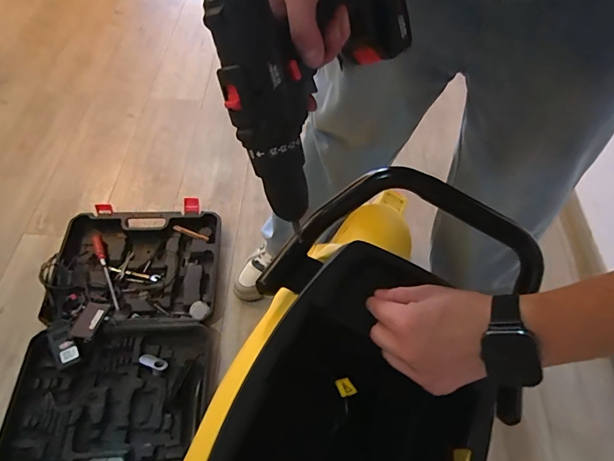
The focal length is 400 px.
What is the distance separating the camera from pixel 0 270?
109.3 cm

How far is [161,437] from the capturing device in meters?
0.864

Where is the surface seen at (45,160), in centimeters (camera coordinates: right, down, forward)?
(-83.1, -22.4, 131.8)

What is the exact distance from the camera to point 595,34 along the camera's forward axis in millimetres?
432

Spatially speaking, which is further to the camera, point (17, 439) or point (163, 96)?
point (163, 96)

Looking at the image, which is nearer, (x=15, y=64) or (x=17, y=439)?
(x=17, y=439)

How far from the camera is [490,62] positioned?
54.6 centimetres

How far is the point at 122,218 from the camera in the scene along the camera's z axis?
3.761ft

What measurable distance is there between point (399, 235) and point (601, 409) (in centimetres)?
67.5

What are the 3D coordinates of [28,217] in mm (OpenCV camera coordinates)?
(-794, -37, 1183)

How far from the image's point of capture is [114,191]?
1.240 meters

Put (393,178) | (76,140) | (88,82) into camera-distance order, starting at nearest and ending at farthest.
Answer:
(393,178) → (76,140) → (88,82)

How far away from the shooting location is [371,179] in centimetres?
41.3

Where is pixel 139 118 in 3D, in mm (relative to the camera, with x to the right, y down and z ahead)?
(-580, -388, 1430)

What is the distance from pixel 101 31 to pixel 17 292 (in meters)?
1.196

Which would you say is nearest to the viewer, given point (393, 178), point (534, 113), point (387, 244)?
point (393, 178)

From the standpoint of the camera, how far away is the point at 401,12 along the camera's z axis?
38.1 cm

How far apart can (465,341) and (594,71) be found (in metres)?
0.364

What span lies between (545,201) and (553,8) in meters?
0.257

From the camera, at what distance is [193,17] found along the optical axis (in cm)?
172.6

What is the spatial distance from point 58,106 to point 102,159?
0.341 metres

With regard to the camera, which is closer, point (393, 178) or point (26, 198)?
point (393, 178)

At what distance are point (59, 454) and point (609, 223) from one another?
1299 millimetres
